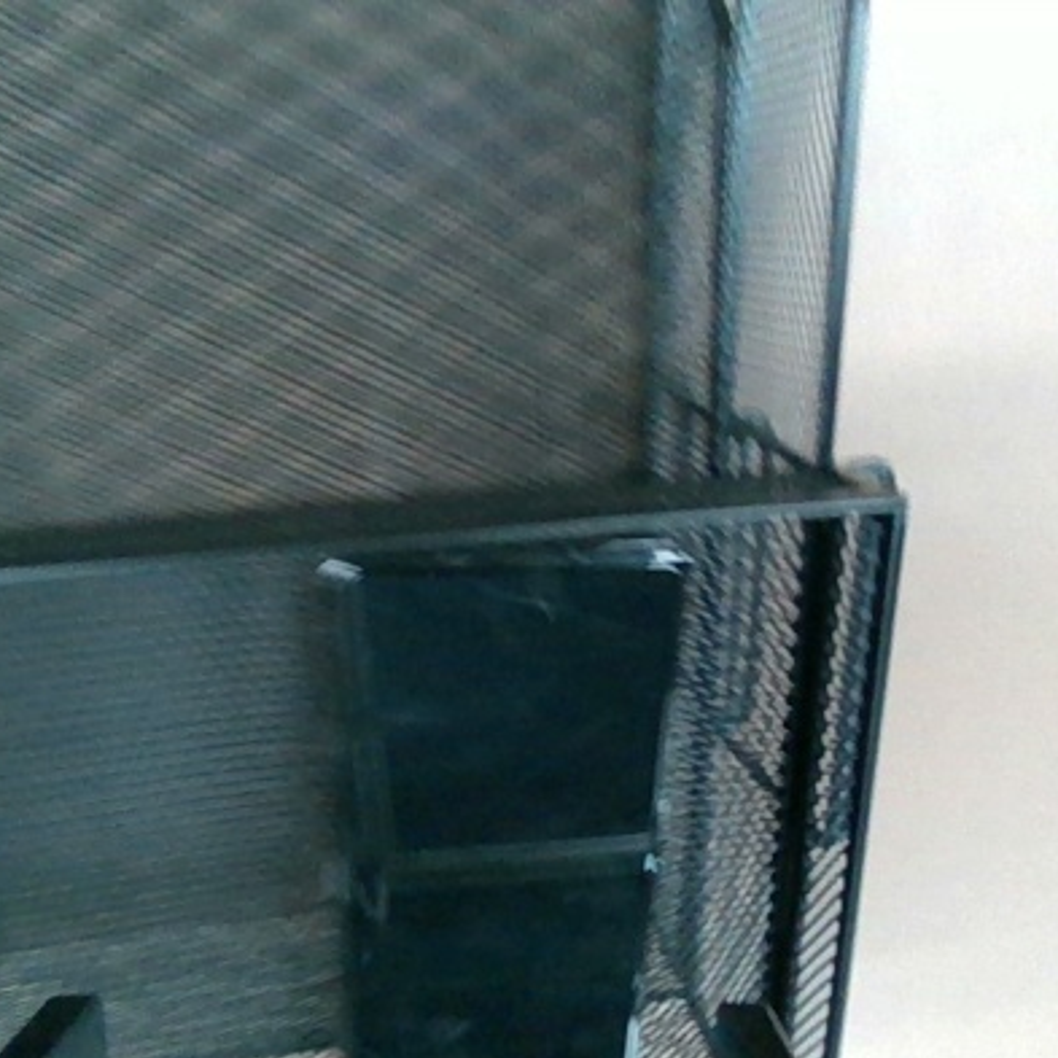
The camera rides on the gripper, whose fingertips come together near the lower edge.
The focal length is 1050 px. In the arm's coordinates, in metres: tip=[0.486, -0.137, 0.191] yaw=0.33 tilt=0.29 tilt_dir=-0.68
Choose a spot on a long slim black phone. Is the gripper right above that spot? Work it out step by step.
Long slim black phone: at (496, 862)
Spot straight below the gripper: (389, 841)
Offset right in the picture ≈ 0.023 m
Offset up in the picture ≈ -0.008 m
Picture right, in the arm's axes = (cos(yaw), sin(yaw)) = (cos(0.33), sin(0.33)) = (0.946, 0.324)
Picture up, in the arm's axes = (-sin(yaw), cos(yaw)) = (-0.324, 0.946)
Move = offset right × picture right + offset up × picture up = 0.023 × (0.946, 0.324) + (-0.008) × (-0.324, 0.946) = (0.024, 0.000) m
New position = tip + move = (0.486, -0.137) + (0.024, 0.000) = (0.510, -0.137) m
Distance to move = √(0.024² + 0.000²) = 0.024 m
Lined up (within 0.02 m)? 0.024 ≥ 0.02, so no
